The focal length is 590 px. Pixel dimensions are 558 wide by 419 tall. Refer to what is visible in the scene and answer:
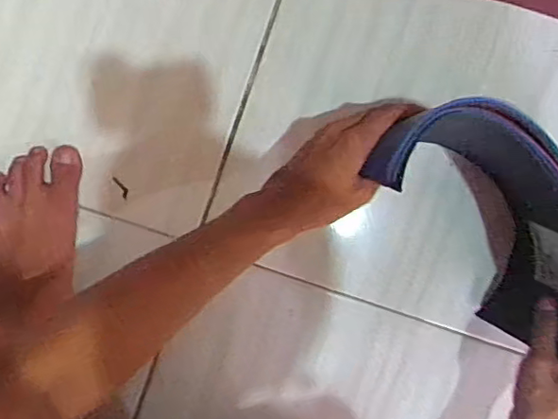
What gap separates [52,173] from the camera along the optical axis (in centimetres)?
60.7

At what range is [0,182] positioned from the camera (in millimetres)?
606

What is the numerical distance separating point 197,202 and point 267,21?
20.6 cm

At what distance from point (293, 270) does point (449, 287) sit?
174 mm

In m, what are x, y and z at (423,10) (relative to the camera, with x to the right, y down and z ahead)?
(0.154, -0.212, 0.617)

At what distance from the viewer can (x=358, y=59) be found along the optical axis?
641 mm

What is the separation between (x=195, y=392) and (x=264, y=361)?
0.08 metres

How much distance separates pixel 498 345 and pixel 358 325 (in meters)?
0.15

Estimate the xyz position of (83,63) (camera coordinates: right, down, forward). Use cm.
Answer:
(-20.2, -15.1, 61.5)

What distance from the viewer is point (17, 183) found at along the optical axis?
23.74 inches

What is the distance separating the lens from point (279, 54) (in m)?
0.62

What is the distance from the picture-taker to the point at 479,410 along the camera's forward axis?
0.62 meters

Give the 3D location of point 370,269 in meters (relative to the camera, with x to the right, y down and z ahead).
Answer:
(0.107, 0.069, 0.683)

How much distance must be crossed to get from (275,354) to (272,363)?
1.0 cm

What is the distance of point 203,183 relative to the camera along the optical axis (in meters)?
0.62

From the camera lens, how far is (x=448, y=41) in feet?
2.02

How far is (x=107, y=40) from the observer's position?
2.022 feet

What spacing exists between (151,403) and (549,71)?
1.875 ft
